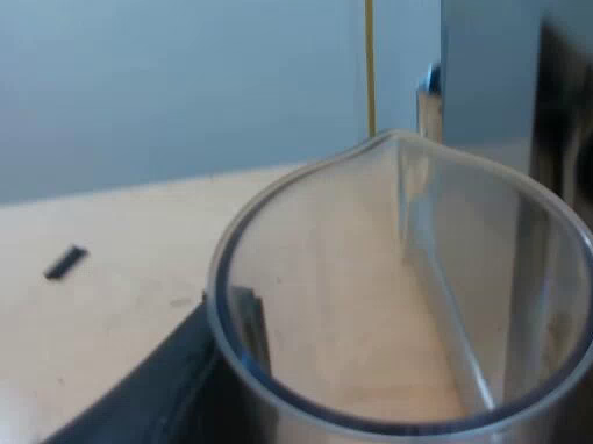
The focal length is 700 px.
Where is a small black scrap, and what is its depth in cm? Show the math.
Location: (58, 270)
Edges: (47, 279), (81, 248)
Apparent size = √((81 − 47)² + (279 − 248)²) = 46 px
Actual size ≈ 3.0 cm
Depth = focal length × actual size ÷ apparent size = 700 × 3.0 ÷ 46 = 45.7 cm
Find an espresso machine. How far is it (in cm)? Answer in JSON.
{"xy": [587, 74], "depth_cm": 21.0}
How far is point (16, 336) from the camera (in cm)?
42.1
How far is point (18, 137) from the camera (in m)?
1.00
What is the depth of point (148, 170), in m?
1.05
